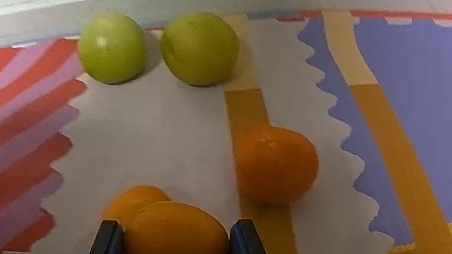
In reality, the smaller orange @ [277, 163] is 4 cm wide.
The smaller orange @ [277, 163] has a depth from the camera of 16 cm.
